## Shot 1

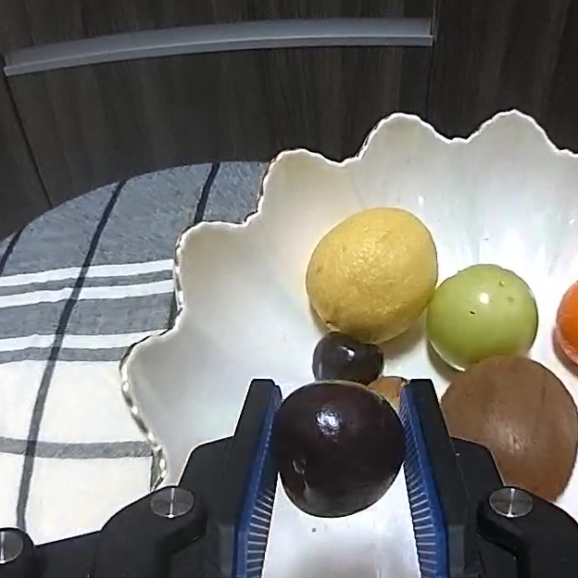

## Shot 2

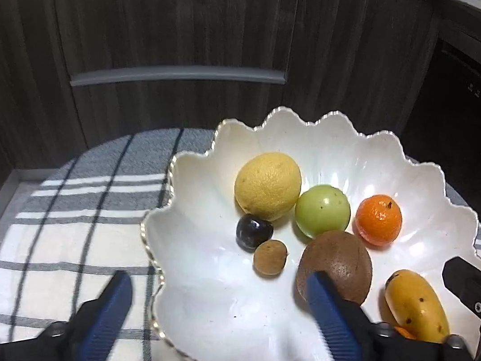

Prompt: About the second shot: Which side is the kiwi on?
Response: right

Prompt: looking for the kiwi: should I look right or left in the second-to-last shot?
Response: right

